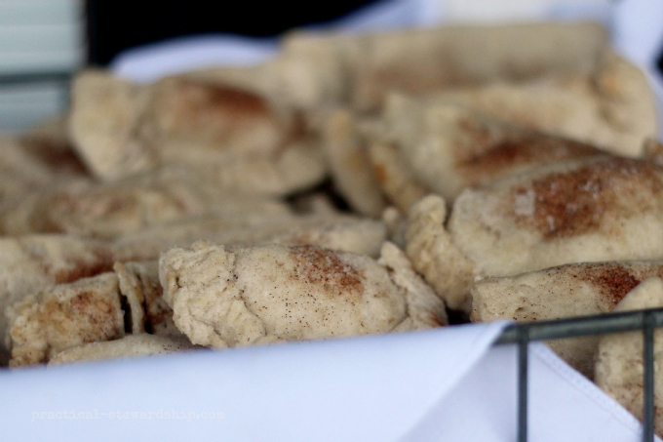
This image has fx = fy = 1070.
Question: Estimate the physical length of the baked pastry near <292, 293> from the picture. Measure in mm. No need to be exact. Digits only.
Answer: 105

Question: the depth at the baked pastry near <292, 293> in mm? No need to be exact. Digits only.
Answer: 405

